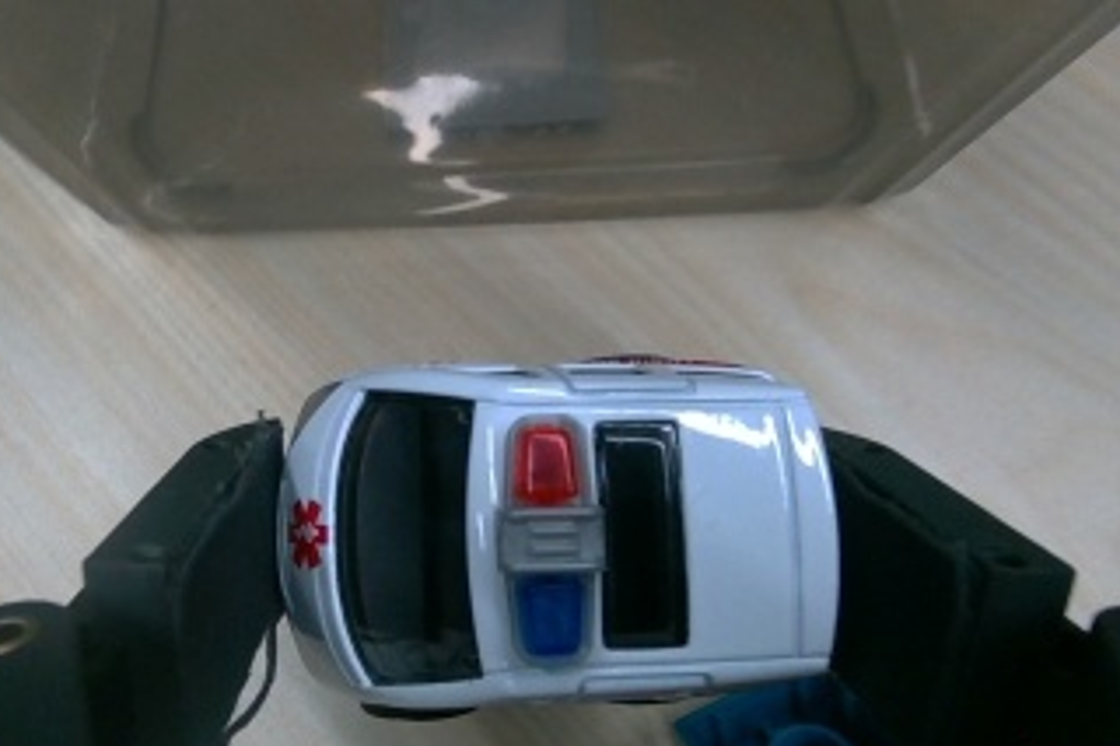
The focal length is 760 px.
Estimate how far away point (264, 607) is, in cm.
8.5
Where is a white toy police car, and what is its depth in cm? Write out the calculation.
Position in the image: (561, 520)
Endpoints: (280, 546), (833, 526)
Apparent size = sqrt((833 - 280)**2 + (546 - 526)**2) = 553 px
Real size ~ 5.8 cm
Depth = focal length * real size / apparent size = 760 * 5.8 / 553 = 8.0 cm
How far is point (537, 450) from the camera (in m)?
0.074
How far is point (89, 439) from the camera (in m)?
0.158
